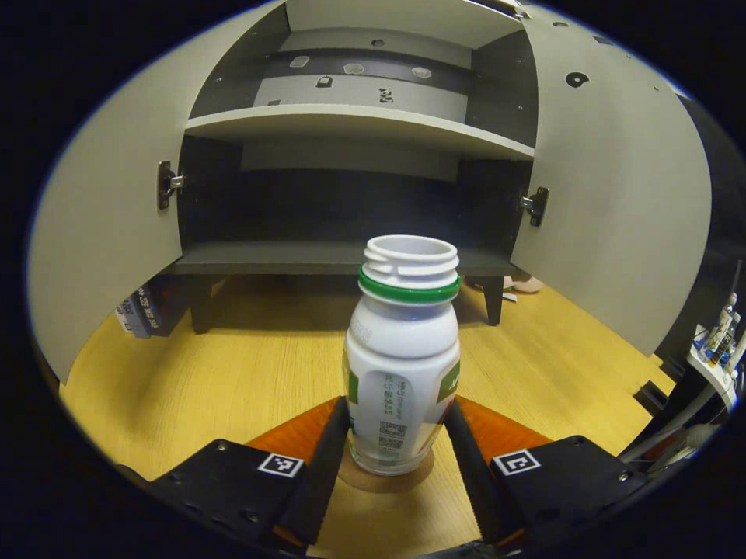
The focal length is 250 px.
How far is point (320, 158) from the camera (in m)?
0.414
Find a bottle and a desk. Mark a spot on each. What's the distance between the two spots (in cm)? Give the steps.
Bottle: pixel (402, 357), depth ≈ 8.6 cm
Desk: pixel (211, 380), depth ≈ 21.0 cm
Gap in the image plane ≈ 24.1 cm
Depth gap = 21.0 - 8.6 = 12.4 cm
Distance = √(gap in the image plane² + depth gap²) = √(24.1² + 12.4²) = 27.1 cm
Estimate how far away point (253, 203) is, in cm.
42.0
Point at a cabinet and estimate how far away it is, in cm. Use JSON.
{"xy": [360, 125], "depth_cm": 25.1}
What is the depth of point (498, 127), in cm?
37.0
